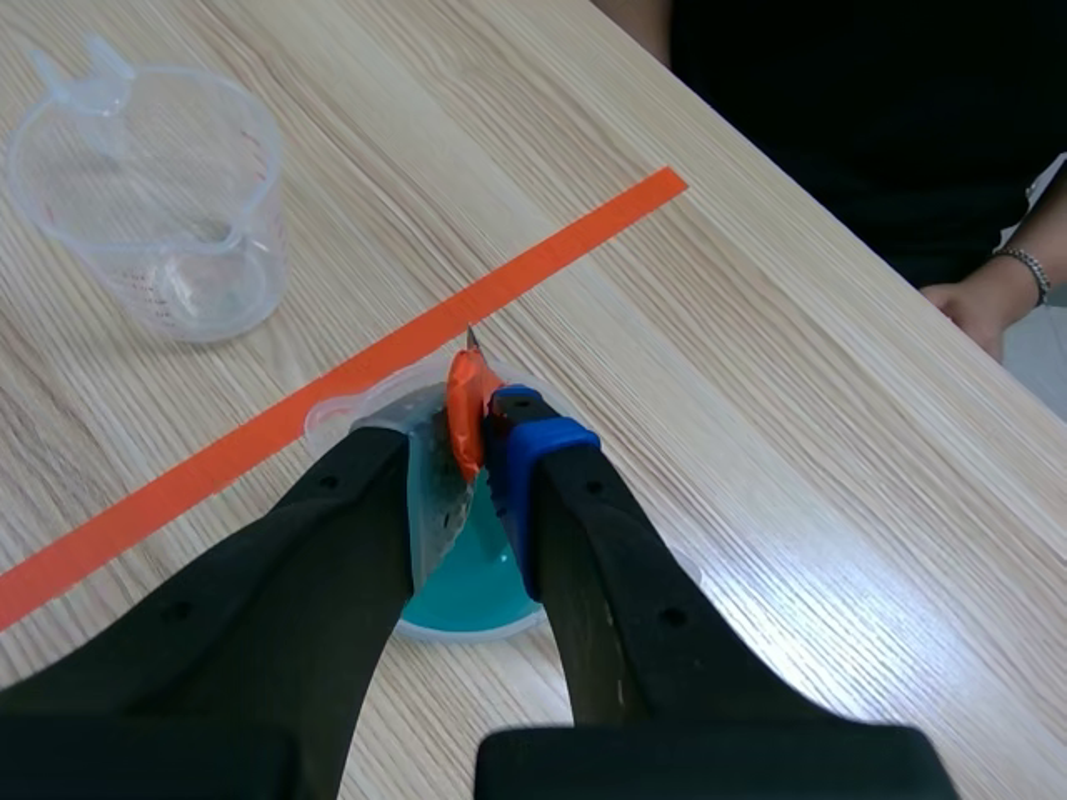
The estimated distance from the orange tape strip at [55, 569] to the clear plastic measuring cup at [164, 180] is 0.182 m.
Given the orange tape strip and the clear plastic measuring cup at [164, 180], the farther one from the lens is the clear plastic measuring cup.
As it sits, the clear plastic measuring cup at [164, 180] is 0.086 m tall.
